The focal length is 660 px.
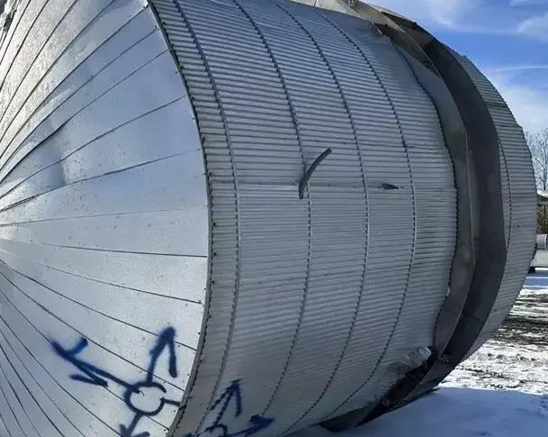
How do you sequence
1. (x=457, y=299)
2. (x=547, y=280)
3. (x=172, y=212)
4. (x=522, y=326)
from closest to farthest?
(x=172, y=212) < (x=457, y=299) < (x=522, y=326) < (x=547, y=280)

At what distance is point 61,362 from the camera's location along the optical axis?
4.43 meters

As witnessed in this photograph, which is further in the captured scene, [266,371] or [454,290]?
[454,290]

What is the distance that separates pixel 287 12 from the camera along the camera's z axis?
5.69 metres

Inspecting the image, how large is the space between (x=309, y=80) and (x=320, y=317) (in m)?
1.77

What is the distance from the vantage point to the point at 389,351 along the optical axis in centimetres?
575

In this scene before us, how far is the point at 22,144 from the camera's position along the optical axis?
458 cm

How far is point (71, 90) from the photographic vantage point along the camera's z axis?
439 centimetres

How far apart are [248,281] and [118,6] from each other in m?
1.98

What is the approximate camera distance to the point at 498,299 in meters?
6.56

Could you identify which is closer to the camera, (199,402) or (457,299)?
(199,402)

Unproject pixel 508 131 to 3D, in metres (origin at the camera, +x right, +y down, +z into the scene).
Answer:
(2.38, -0.89, 6.92)

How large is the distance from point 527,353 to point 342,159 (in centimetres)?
842

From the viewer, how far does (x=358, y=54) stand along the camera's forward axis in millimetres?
5868

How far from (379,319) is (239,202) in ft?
6.30

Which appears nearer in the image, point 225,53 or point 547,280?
point 225,53

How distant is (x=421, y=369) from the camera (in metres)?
6.09

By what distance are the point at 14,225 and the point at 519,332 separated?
12.1 metres

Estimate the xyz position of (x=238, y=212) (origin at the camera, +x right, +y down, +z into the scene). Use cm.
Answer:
(-22, -4, 408)

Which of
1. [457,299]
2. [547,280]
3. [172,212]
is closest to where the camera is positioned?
[172,212]

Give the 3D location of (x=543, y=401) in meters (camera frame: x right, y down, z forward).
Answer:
(3.33, 2.27, 8.48)

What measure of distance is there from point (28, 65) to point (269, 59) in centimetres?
176

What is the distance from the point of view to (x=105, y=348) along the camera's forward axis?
4.20 meters
